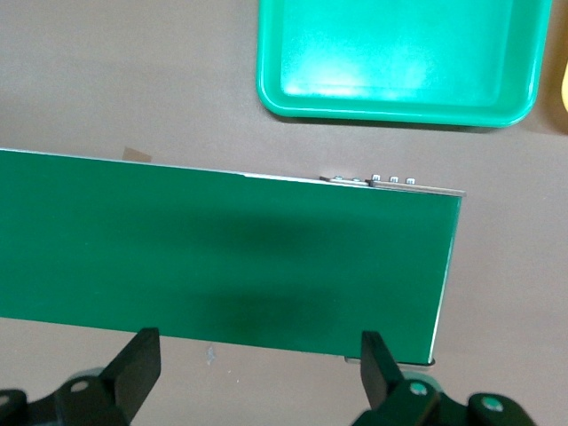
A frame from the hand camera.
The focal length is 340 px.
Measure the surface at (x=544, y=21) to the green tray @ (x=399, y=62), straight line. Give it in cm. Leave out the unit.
12.2
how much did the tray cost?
Can't tell from the photo.
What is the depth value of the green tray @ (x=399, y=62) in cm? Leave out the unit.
32.8
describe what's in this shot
A wrist or gripper camera view of a flat green panel with metal fittings on one edge, a shiny green tray above it, and two black gripper jaws at the bottom, all over a beige surface.
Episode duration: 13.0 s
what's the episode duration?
The episode duration is 13.0 s.
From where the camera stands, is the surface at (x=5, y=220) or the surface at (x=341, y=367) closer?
surface at (x=5, y=220)
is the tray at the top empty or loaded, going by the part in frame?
The visible part of it is empty.
